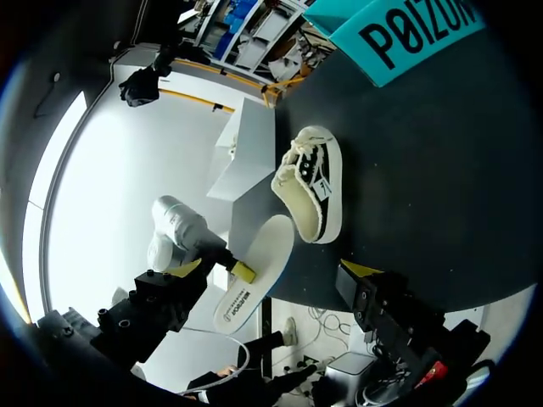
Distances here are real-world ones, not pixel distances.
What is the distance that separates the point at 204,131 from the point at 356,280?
1.967 metres

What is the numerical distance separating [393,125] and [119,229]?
181.3cm

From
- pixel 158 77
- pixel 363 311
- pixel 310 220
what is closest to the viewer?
pixel 363 311

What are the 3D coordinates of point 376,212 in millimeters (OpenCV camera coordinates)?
(168, 18, 256)

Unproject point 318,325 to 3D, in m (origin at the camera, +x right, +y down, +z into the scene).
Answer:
(0.355, 0.955, 1.112)

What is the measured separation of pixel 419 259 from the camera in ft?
0.578

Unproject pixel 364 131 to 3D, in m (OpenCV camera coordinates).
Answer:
(0.178, -0.137, 0.296)

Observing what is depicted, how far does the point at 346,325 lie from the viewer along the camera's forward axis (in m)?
0.914

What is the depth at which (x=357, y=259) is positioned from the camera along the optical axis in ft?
0.882

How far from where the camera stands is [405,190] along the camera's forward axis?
215 millimetres

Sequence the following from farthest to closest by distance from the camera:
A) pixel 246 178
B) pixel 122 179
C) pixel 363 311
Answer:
pixel 122 179 → pixel 246 178 → pixel 363 311

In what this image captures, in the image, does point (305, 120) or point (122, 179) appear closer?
point (305, 120)

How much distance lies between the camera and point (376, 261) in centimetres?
23.8

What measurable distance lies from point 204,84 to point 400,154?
7.473 feet

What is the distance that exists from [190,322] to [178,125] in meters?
1.961

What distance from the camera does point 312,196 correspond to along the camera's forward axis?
0.962 ft

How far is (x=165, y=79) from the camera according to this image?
1.468m

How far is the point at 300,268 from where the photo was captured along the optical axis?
1.266ft

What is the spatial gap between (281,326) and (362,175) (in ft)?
5.664

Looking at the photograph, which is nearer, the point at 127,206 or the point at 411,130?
the point at 411,130

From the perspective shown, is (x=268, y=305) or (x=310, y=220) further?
(x=268, y=305)

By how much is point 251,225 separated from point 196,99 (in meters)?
1.298

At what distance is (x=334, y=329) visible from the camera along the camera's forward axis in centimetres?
98.1
